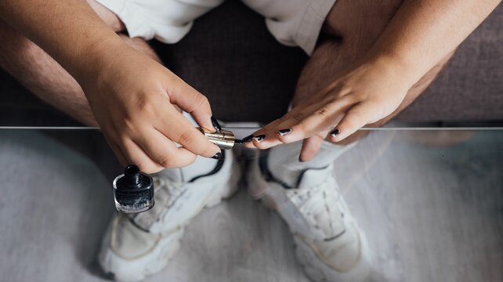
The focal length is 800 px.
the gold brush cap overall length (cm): 4
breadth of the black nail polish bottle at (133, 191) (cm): 4
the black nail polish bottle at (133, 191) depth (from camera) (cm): 77
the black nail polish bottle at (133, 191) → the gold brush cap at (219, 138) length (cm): 10
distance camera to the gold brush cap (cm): 76
